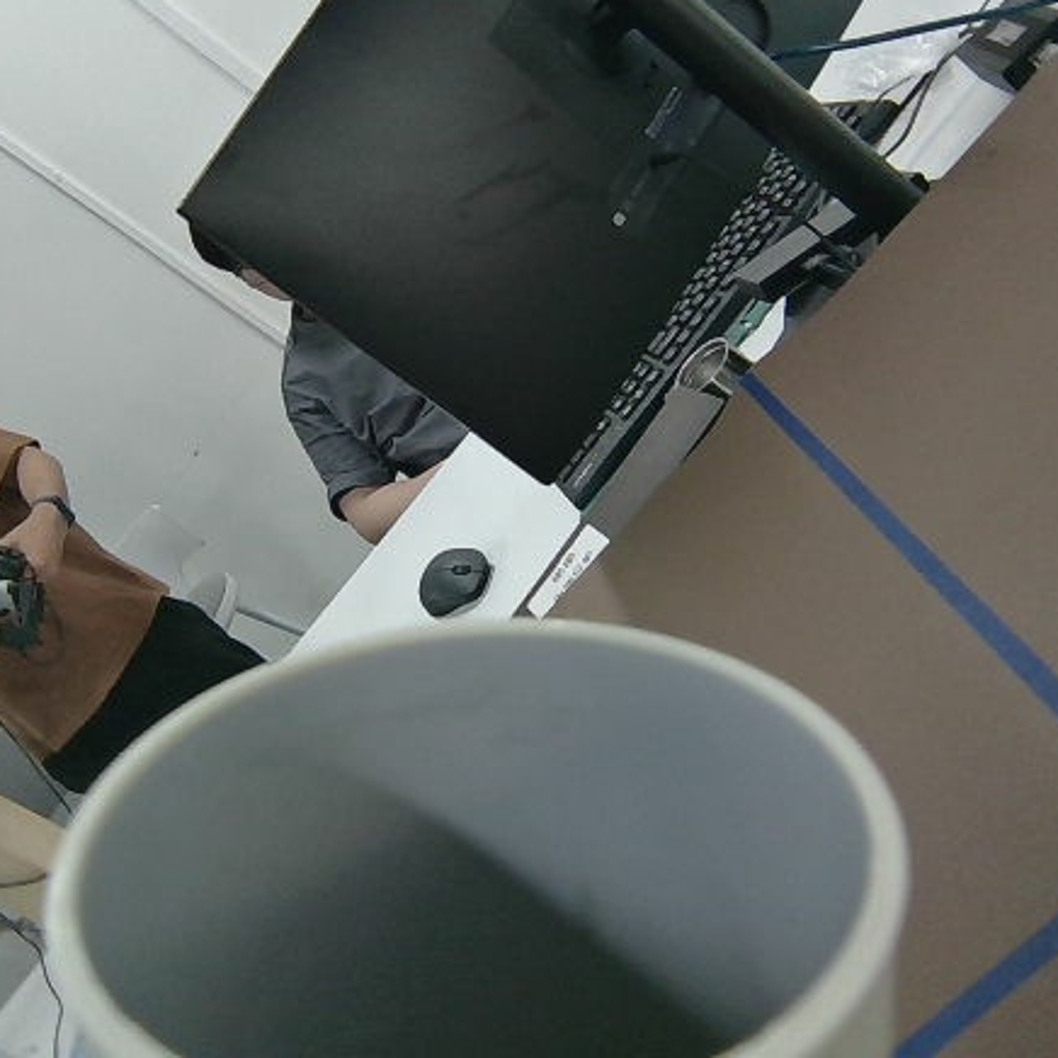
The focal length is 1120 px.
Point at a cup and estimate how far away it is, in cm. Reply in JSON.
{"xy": [474, 838], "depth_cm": 15.9}
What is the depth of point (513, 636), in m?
0.151
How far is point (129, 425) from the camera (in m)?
2.697
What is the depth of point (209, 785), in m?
0.139
